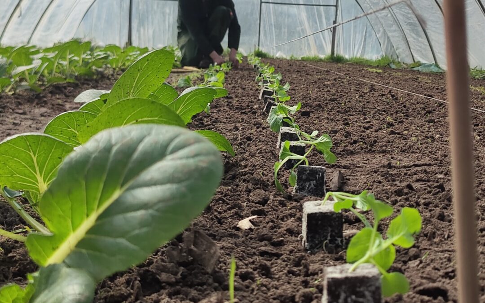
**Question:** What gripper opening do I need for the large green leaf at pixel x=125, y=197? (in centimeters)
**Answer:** 9.2 centimeters

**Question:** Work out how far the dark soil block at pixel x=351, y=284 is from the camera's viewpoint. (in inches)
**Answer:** 18.7 inches

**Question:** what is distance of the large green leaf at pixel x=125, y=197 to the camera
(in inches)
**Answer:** 19.4 inches

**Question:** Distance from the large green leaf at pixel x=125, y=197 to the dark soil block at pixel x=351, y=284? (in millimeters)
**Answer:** 175 millimeters

